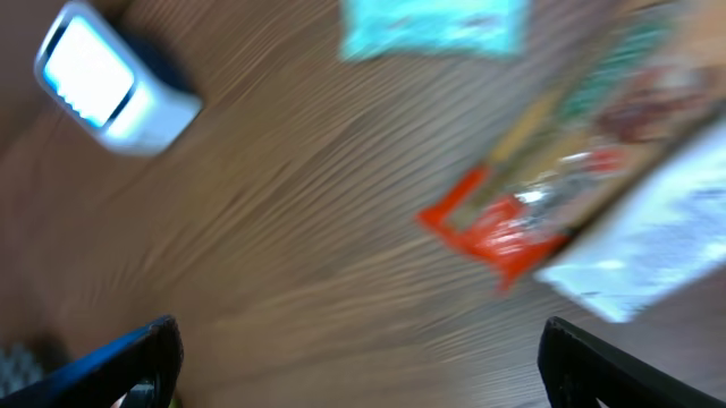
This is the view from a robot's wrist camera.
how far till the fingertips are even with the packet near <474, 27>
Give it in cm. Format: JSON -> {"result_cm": 22.4}
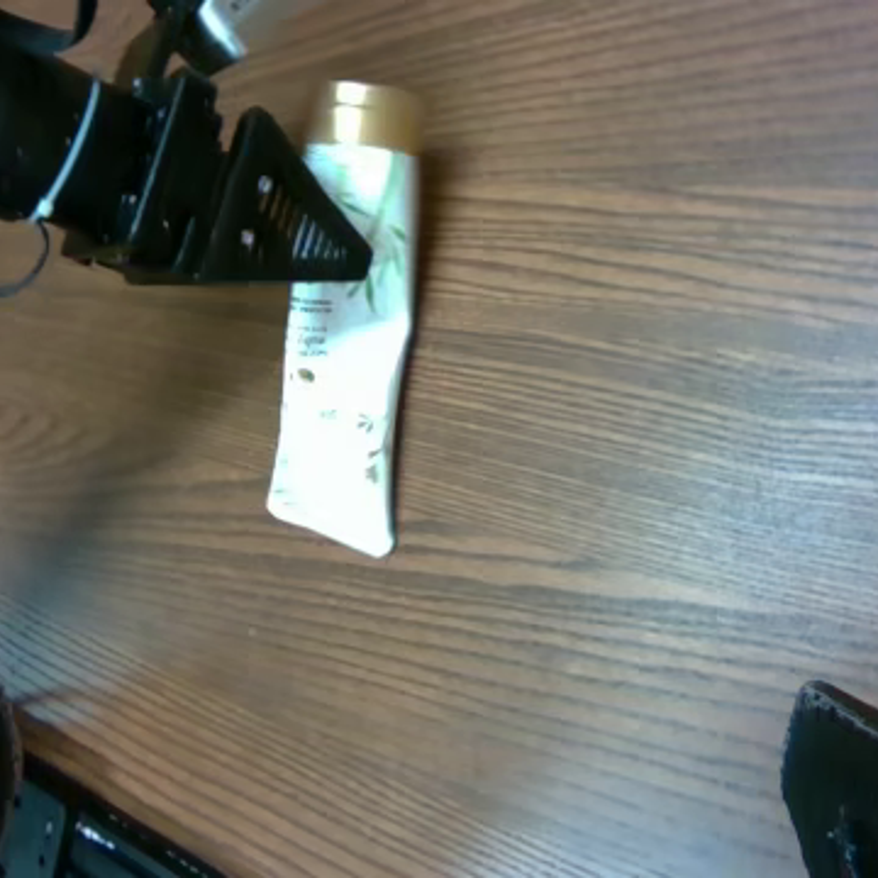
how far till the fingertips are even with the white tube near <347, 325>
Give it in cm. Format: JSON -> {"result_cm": 28.6}
